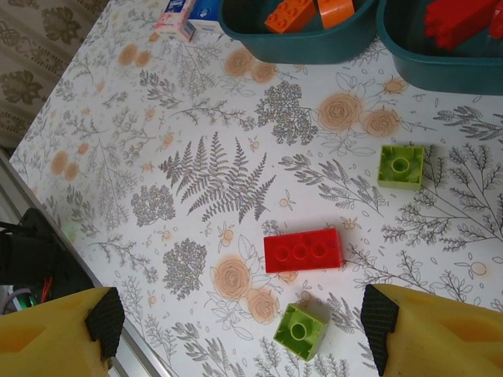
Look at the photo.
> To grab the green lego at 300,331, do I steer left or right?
right
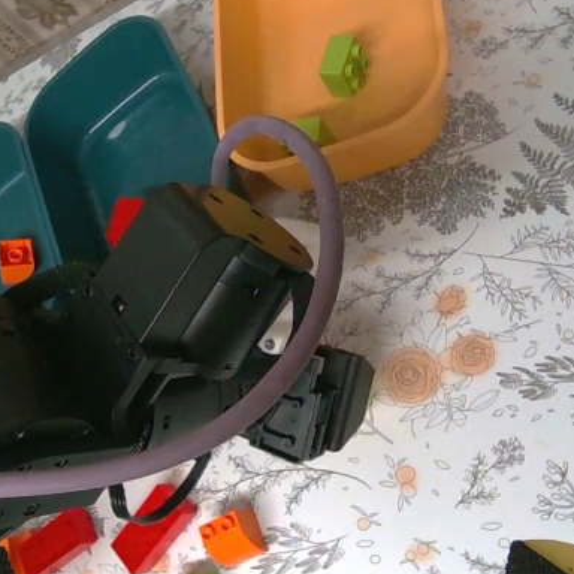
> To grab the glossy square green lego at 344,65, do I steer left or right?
right
